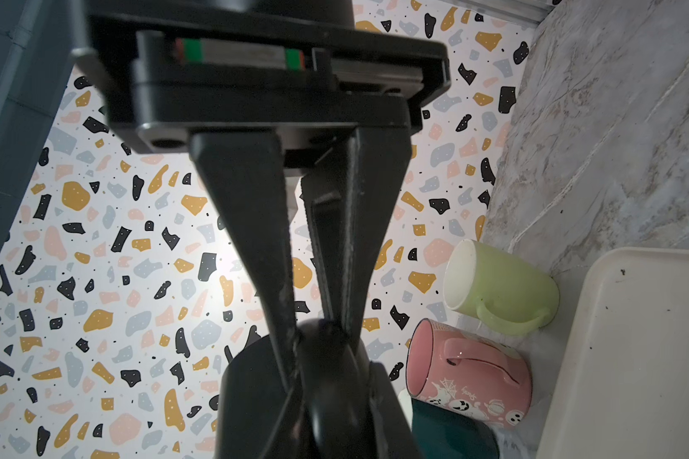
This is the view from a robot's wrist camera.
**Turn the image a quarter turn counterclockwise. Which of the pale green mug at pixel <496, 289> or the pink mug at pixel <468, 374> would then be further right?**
the pink mug

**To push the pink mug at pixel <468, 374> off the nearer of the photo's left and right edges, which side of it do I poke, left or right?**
left

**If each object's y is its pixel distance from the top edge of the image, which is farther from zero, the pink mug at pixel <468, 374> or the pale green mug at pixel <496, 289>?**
the pink mug

